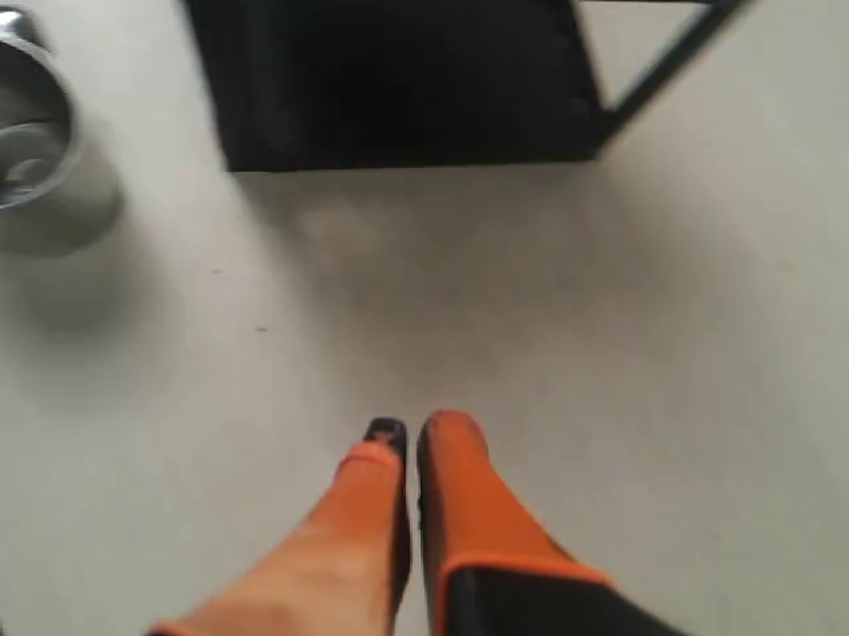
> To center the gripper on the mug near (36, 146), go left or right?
left
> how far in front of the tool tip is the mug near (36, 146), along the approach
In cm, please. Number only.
24.7
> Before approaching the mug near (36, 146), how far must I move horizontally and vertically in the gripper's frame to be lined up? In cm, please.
left: 19.7, then up: 2.3
